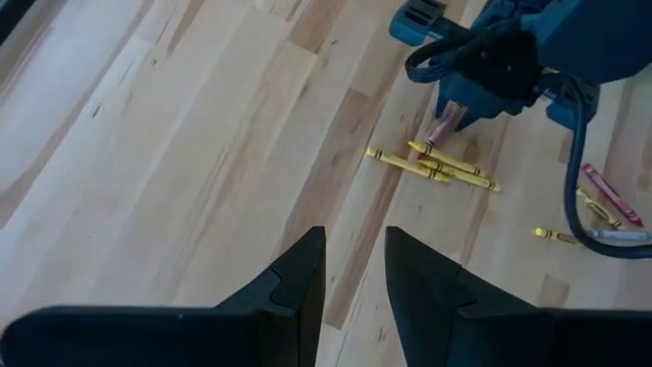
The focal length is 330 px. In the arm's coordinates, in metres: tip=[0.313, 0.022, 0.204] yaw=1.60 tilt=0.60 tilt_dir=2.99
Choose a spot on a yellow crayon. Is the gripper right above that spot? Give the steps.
Yellow crayon: pixel (388, 158)
Spot straight below the gripper: (312, 259)
Error right in the image ≈ 0.076 m
Error up in the image ≈ 0.102 m
Image right, in the arm's axes = (cos(yaw), sin(yaw)) = (cos(1.60), sin(1.60)) = (-0.029, 1.000)
Image up, in the arm's axes = (-sin(yaw), cos(yaw)) = (-1.000, -0.029)
Move = error right × image right + error up × image up = 0.076 × (-0.029, 1.000) + 0.102 × (-1.000, -0.029) = (-0.104, 0.073) m
Target = tip + move = (0.313, 0.022) + (-0.104, 0.073) = (0.209, 0.095) m
Distance to move = √((-0.104)² + 0.073²) = 0.127 m
Lined up (within 0.02 m)? 0.127 ≥ 0.02, so no
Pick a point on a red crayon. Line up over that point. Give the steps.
Red crayon: pixel (592, 172)
Spot straight below the gripper: (312, 259)
Error right in the image ≈ 0.319 m
Error up in the image ≈ 0.098 m
Image right, in the arm's axes = (cos(yaw), sin(yaw)) = (cos(1.60), sin(1.60)) = (-0.029, 1.000)
Image up, in the arm's axes = (-sin(yaw), cos(yaw)) = (-1.000, -0.029)
Move = error right × image right + error up × image up = 0.319 × (-0.029, 1.000) + 0.098 × (-1.000, -0.029) = (-0.107, 0.316) m
Target = tip + move = (0.313, 0.022) + (-0.107, 0.316) = (0.206, 0.338) m
Distance to move = √((-0.107)² + 0.316²) = 0.334 m
Lined up to begin with (within 0.02 m)? 0.334 ≥ 0.02, so no
